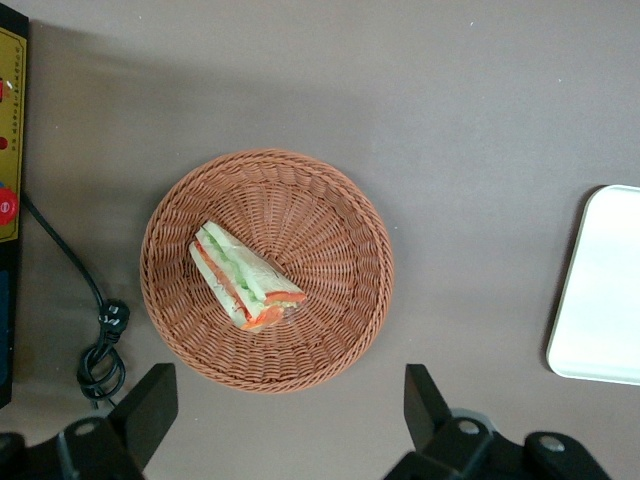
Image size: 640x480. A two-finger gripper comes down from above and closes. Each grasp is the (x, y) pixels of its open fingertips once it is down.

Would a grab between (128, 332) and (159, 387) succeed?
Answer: No

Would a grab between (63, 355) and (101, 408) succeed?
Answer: No

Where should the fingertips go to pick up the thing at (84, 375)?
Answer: [[96, 322], [130, 339]]

